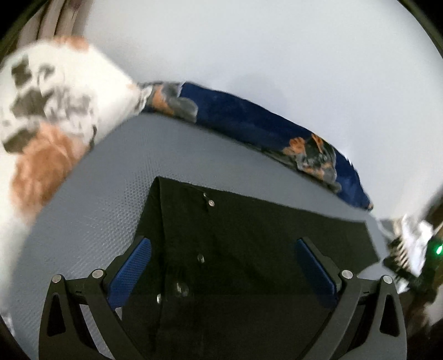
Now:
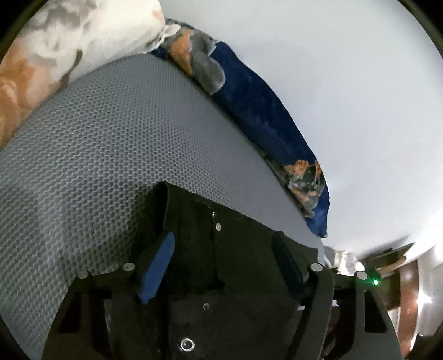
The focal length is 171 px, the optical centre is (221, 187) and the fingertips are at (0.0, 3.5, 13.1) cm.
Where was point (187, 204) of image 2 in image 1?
[178, 192]
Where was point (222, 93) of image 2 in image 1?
[199, 117]
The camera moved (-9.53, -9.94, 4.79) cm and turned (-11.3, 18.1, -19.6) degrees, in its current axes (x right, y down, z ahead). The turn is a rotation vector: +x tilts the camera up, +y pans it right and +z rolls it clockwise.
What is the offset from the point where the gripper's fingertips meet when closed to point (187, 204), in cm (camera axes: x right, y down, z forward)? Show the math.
In image 1: (178, 192)
Lens distortion: small
With the camera's turn undone = (178, 192) rotated by (11.3, -18.1, 19.6) degrees = (120, 129)
Disparity in y = 129 − 204 = -75 px
Pixels from centre = 129 − 187 = -58 px
Depth = (focal length × move down − pixels from centre × move ahead) / disparity = (171 × (-9.94) − (-58) × 4.79) / (-75) = (-1699.74 − (-277.82)) / (-75) = -1421.92 / (-75) = 19.0 cm
Right of the camera = (x − centre x) × depth / focal length = (187 − 221) × 19.0 / 171 = -3.8 cm
Down from the camera = (y − centre y) × depth / focal length = (204 − 187) × 19.0 / 171 = 1.9 cm
From the fingertips = (right, down, depth) − fingertips = (-3.8, 1.9, 19.0) − (0.0, 3.5, 13.1) = (-3.8, -1.6, 5.9) cm
Would the fingertips close on that exact spot? no
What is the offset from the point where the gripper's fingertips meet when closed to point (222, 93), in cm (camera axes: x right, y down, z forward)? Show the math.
In image 1: (199, 117)
Lens distortion: noticeable, but triangulation still works here
With the camera's turn undone = (199, 117) rotated by (11.3, -18.1, 19.6) degrees = (172, 52)
Disparity in x = 172 − 222 = -50 px
Pixels from centre = 172 − 221 = -49 px
Depth = (focal length × move right − pixels from centre × move ahead) / disparity = (171 × (-9.53) − (-49) × 4.79) / (-50) = (-1629.63 − (-234.71)) / (-50) = -1394.92 / (-50) = 27.9 cm
Right of the camera ≈ 0.1 cm
Down from the camera ≈ -17.2 cm
From the fingertips = (right, down, depth) − fingertips = (0.1, -17.2, 27.9) − (0.0, 3.5, 13.1) = (0.1, -20.7, 14.8) cm
Would the fingertips close on that exact spot? no
